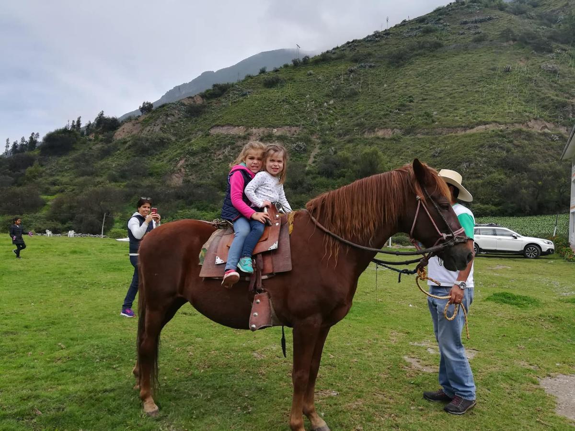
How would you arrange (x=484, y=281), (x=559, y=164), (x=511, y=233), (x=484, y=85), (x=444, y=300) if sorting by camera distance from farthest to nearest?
(x=484, y=85)
(x=559, y=164)
(x=511, y=233)
(x=484, y=281)
(x=444, y=300)

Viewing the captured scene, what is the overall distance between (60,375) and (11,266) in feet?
30.8

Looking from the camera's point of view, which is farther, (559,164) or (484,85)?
(484,85)

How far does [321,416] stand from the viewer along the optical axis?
10.9 feet

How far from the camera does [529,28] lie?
75.2m

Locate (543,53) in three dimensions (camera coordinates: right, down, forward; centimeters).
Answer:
(5215, -3302, 6669)

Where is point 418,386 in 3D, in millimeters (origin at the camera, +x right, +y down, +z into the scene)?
(1578, 2062, 3943)

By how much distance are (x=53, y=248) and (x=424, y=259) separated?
17.6 metres

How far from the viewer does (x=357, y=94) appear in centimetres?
6906

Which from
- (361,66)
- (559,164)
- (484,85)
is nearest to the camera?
(559,164)

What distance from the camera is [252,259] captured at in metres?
3.00

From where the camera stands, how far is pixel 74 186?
49.7 meters

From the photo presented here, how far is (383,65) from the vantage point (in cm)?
7719

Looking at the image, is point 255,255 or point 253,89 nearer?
point 255,255

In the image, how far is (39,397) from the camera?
3420 mm

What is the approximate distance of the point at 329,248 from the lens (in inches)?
117

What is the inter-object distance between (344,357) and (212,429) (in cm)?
224

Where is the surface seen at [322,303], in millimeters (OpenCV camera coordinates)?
(310, 779, 2885)

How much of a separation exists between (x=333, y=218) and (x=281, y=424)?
2.04 meters

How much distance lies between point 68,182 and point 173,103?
1320 inches

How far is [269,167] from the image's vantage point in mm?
3240

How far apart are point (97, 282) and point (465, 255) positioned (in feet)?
32.0

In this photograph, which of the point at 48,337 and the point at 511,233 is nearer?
the point at 48,337
